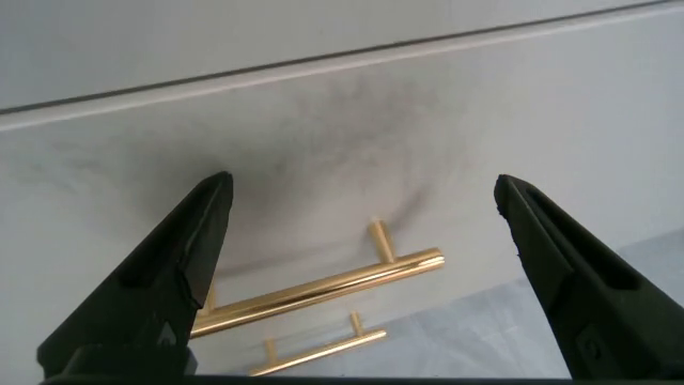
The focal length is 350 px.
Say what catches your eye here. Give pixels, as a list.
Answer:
- brass handle (320, 288)

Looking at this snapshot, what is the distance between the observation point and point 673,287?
0.612 metres

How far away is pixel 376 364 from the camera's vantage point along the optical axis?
0.570 meters

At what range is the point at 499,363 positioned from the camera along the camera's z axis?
0.570 meters

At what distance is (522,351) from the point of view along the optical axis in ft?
1.895

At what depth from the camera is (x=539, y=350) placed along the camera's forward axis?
1.897ft

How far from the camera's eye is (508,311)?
1.997 feet

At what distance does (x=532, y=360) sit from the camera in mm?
570
